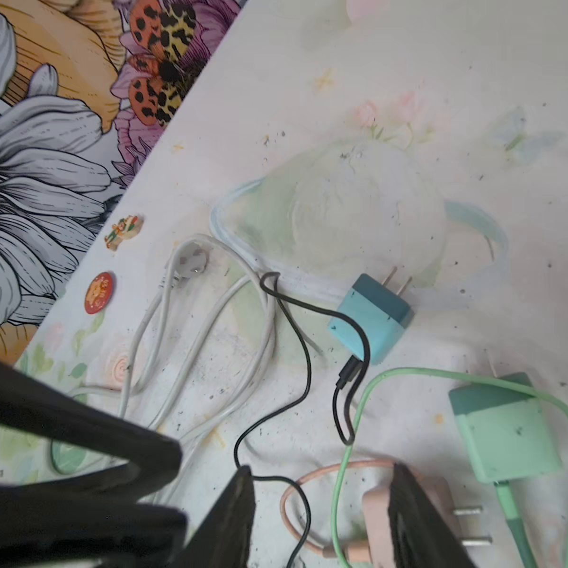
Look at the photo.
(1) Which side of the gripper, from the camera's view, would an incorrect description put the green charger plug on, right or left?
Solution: left
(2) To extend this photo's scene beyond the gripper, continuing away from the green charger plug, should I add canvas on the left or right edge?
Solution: left
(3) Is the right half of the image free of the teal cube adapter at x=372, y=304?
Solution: no
